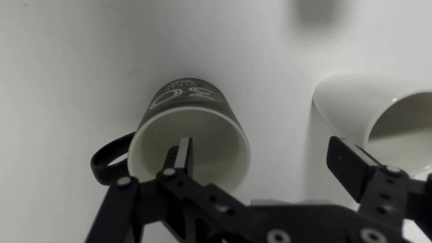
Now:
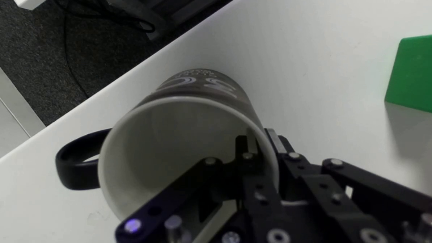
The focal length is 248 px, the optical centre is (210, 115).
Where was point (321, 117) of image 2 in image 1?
out of view
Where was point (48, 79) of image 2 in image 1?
out of view
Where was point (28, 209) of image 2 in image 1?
out of view
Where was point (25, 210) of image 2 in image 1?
out of view
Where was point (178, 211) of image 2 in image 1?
on the gripper
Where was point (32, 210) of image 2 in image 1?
out of view
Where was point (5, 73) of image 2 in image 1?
out of view
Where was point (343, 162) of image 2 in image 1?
on the gripper
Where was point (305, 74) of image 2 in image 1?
out of view
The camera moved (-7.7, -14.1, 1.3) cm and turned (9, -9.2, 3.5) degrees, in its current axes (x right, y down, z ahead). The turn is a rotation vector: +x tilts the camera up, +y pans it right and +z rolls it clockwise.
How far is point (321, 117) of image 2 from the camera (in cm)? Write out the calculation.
Match in image 1: out of view, so can't triangulate
Depth by eye ~ 20.8 cm
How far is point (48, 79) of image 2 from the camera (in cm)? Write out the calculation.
Match in image 1: out of view, so can't triangulate
Depth by eye ~ 114.9 cm
